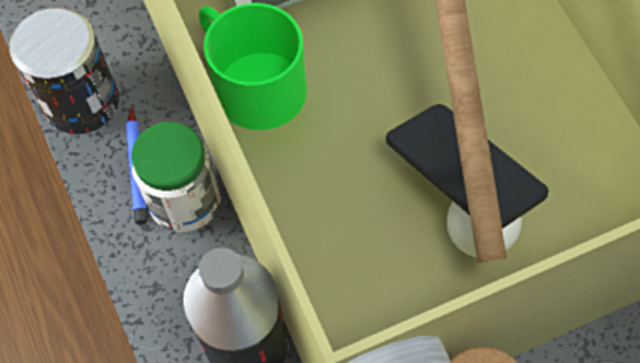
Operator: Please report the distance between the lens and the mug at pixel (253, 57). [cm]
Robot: 100.3 centimeters
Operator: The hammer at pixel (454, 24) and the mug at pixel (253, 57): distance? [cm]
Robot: 25.8 centimeters
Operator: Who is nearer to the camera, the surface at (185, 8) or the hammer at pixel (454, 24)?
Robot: the hammer at pixel (454, 24)
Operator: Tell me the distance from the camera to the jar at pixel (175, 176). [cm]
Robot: 84.3 centimeters
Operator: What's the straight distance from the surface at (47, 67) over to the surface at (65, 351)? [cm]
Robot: 74.8 centimeters
